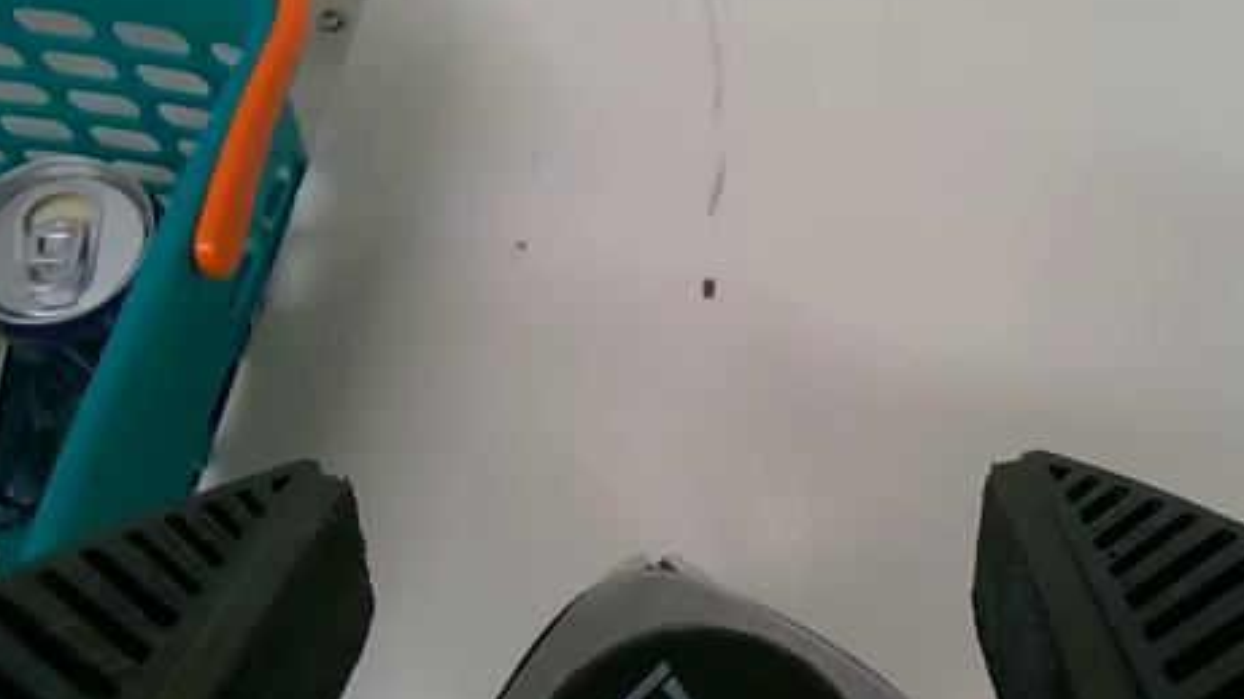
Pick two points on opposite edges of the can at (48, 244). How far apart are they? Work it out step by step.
True size ≈ 5.6 cm
Endpoints: (4, 333), (91, 159)
Size in pixels = √((91 - 4)² + (333 - 159)²) = 195 px
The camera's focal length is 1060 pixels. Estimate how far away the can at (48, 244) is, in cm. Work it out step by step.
Depth = focal length · true size / size in pixels = 1060 · 5.6 / 195 = 30.4 cm
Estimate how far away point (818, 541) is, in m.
0.29
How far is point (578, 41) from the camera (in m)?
0.35
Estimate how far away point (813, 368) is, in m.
0.31
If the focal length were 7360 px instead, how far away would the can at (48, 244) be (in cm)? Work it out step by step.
Depth = focal length · true size / size in pixels = 7360 · 5.6 / 195 = 211.4 cm
